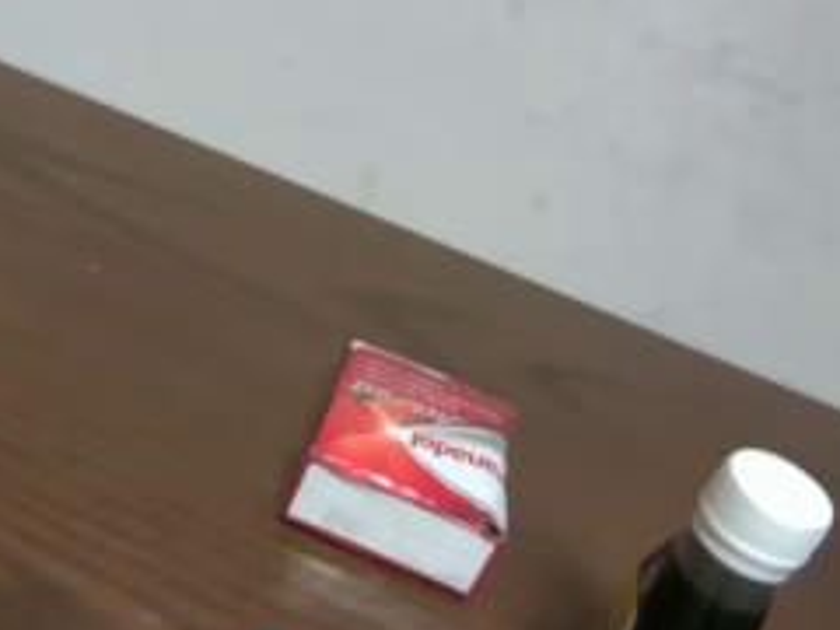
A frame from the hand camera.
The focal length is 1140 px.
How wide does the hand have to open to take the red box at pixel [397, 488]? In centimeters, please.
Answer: Roughly 6.5 centimeters.
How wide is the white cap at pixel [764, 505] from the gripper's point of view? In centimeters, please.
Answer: Roughly 2.9 centimeters.
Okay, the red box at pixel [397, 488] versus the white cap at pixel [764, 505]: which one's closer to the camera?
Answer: The white cap.
